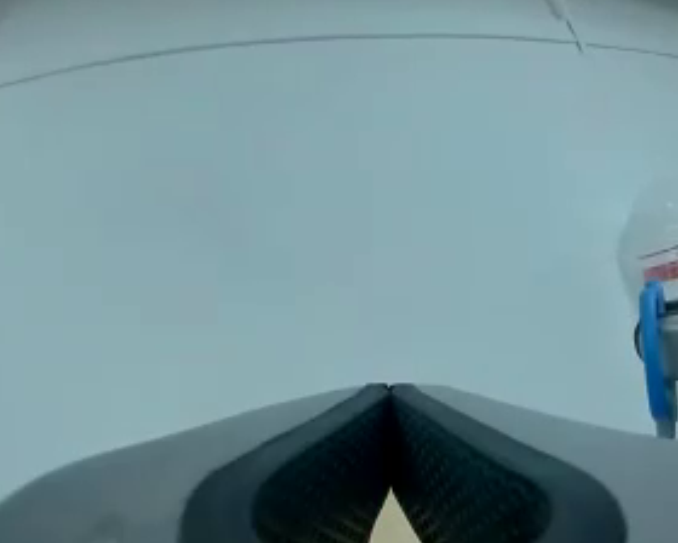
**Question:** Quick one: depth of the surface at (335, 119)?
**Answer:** 1006 mm

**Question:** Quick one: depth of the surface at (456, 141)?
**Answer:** 1030 mm

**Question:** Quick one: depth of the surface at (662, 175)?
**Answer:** 1100 mm

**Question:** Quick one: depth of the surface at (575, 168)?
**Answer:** 1058 mm

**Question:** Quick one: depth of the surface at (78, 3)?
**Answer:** 1011 mm

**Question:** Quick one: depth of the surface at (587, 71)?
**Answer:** 1159 mm

